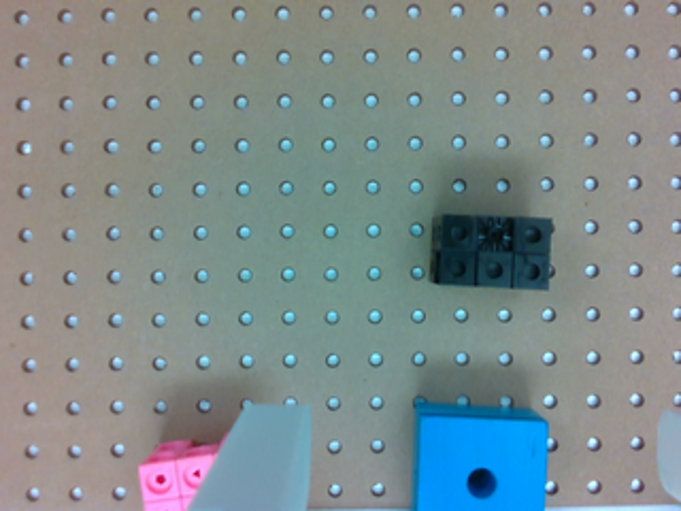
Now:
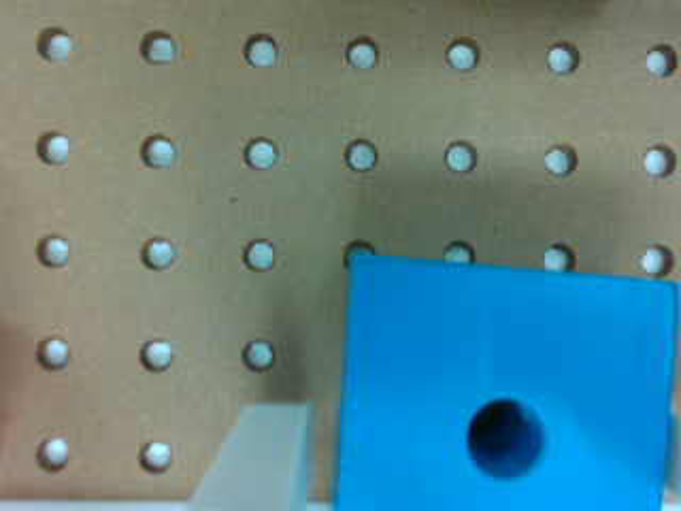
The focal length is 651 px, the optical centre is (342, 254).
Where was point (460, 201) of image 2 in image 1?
[462, 377]
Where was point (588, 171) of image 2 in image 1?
[517, 364]
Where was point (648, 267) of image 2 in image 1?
[546, 402]
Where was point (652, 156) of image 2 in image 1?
[546, 354]
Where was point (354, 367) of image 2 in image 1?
[422, 457]
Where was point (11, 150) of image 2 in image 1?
[272, 361]
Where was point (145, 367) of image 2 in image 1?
[329, 452]
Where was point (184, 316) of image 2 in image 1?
[345, 430]
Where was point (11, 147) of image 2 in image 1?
[272, 360]
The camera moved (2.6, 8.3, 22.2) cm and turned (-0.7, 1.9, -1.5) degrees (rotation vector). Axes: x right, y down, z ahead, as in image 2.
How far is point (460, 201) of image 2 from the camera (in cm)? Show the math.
In image 1: (462, 377)
Lens distortion: small
Corrected for the turn = (462, 377) rotated by (0.7, -1.9, 1.5) degrees = (436, 371)
Disparity in y = 371 - 201 = 170 px
Pixels from centre = 371 - 254 = 117 px
Depth = (focal length * move down - pixels from centre * move ahead) / disparity = (651 * 8.3 - 117 * 22.2) / 170 = (5403.3 - 2597.4) / 170 = 2805.9 / 170 = 16.5 cm
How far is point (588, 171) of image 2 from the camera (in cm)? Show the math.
In image 1: (517, 364)
Lens distortion: small
Corrected for the turn = (517, 364) rotated by (0.7, -1.9, 1.5) degrees = (491, 359)
Disparity in y = 359 - 171 = 188 px
Pixels from centre = 359 - 254 = 105 px
Depth = (focal length * move down - pixels from centre * move ahead) / disparity = (651 * 8.3 - 105 * 22.2) / 188 = (5403.3 - 2331) / 188 = 3072.3 / 188 = 16.3 cm
